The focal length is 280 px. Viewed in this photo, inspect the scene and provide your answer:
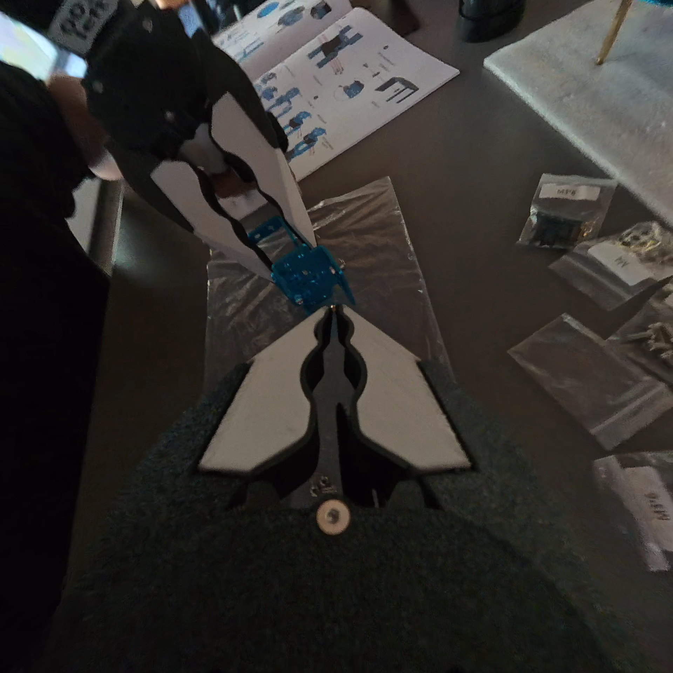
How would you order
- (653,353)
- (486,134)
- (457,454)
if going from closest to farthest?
(457,454)
(653,353)
(486,134)

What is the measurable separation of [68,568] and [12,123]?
1.219 feet

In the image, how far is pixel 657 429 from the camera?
12.9 centimetres

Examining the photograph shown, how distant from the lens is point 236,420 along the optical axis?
0.075 metres

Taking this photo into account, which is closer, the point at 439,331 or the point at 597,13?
the point at 439,331

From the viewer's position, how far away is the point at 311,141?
0.287 metres

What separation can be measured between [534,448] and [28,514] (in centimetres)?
31.2

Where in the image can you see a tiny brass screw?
(334, 308)

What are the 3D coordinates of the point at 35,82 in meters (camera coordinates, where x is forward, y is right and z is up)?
(0.274, -0.292, 0.246)

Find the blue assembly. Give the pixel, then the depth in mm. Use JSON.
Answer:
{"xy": [309, 280], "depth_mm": 180}

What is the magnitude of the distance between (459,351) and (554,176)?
13.9cm

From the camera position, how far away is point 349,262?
0.717ft

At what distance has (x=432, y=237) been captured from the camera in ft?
0.669

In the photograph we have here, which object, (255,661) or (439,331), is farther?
(439,331)

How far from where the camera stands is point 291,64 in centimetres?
33.9

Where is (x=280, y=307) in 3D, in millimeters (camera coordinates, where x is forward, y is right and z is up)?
(222, -44, 23)

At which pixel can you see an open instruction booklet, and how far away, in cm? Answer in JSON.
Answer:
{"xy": [346, 73], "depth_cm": 30.9}

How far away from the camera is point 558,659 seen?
1.46 inches

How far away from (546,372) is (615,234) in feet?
0.313

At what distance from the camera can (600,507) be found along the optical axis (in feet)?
0.409
